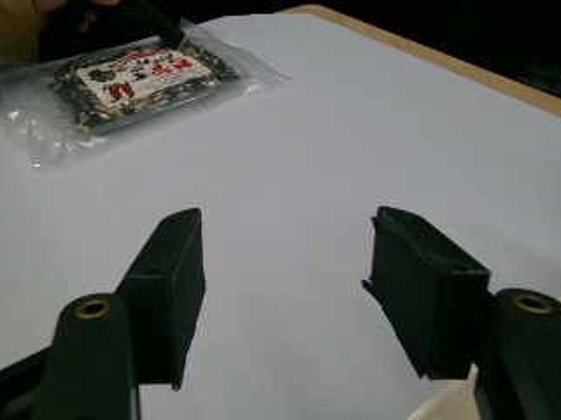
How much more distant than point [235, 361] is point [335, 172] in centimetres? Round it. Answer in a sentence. The offset in depth of point [335, 172] relative to point [235, 361] is 11 centimeters.
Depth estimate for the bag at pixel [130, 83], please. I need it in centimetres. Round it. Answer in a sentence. The bag at pixel [130, 83] is at a depth of 39 centimeters.
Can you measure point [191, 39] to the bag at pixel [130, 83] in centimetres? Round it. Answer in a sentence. Measured in 3D, the distance from point [191, 39] to the bag at pixel [130, 83] is 13 centimeters.
